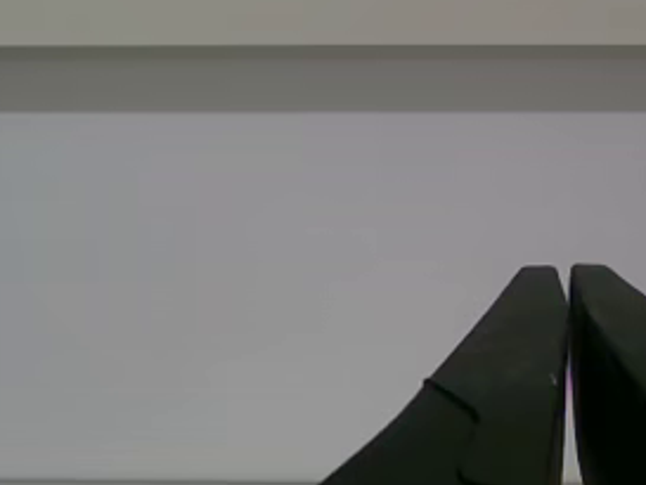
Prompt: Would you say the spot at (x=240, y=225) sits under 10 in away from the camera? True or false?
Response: false

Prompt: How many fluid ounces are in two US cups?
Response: Two US cups hold 16 US fluid ounces.

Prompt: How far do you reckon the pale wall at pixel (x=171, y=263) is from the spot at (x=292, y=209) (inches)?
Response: Just about 3.1 in.

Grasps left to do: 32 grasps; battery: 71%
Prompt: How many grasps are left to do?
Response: There are 32 grasps left to do.

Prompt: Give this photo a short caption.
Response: Black gripper before a pale surface

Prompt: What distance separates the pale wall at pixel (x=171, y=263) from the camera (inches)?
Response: Somewhere near 21.8 in.

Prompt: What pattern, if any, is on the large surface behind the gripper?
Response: None, it's plain

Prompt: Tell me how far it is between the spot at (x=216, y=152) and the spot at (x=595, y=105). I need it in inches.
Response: Around 8.2 in, point to point.

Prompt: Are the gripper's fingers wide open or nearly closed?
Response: The fingers are nearly closed, with only a narrow gap between their tips.

